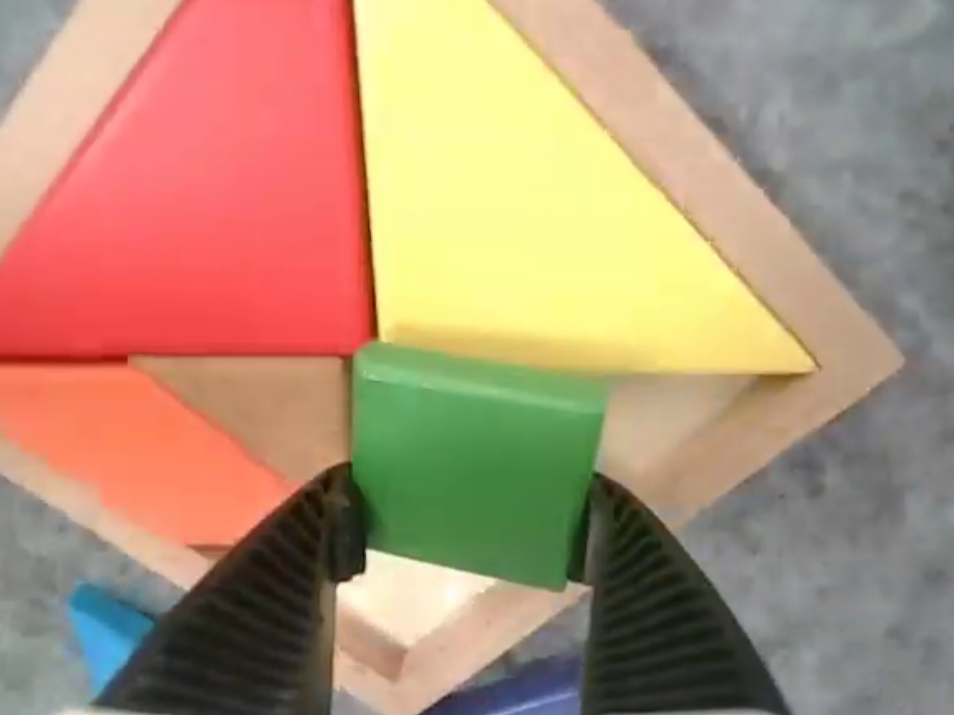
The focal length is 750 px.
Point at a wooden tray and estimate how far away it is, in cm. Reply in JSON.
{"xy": [837, 366], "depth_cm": 12.3}
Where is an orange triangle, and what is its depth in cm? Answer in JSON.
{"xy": [126, 442], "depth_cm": 13.0}
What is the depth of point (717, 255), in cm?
11.6
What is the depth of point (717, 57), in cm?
11.4
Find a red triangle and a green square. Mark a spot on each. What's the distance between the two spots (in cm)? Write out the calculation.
Red triangle: pixel (192, 209), depth ≈ 11.1 cm
Green square: pixel (469, 464), depth ≈ 11.4 cm
Gap in the image plane ≈ 5.6 cm
Depth gap = 11.4 - 11.1 = 0.3 cm
Straight-line distance = √(gap in the image plane² + depth gap²) = √(5.6² + 0.3²) = 5.6 cm
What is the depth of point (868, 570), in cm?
15.5
